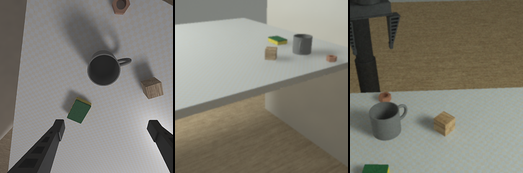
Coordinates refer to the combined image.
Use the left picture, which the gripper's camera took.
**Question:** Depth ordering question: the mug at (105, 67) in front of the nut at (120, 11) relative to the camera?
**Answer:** No.

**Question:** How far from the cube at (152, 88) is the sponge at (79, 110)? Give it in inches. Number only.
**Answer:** 10.1

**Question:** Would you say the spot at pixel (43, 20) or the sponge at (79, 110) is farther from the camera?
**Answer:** sponge at (79, 110)

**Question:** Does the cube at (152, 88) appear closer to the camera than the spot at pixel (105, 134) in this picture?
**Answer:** Yes.

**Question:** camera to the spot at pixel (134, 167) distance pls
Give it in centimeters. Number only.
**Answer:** 55.7

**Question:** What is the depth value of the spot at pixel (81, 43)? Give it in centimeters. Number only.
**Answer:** 33.2

